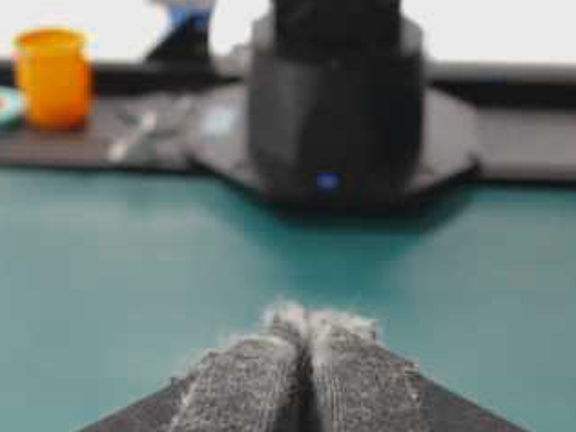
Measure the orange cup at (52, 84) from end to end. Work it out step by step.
Real span ≈ 6.9 cm
Edge pixels: (52, 28), (52, 128)
Span in the image = 128 - 28 = 100 px
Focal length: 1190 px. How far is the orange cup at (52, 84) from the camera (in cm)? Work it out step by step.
Depth = focal length * real span / span in the image = 1190 * 6.9 / 100 = 82.1 cm
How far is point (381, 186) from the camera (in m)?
0.720
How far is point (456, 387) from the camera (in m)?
0.606
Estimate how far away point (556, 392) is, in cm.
60.7
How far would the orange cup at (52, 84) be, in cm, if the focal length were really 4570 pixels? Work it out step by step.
Depth = focal length * real span / span in the image = 4570 * 6.9 / 100 = 315.3 cm
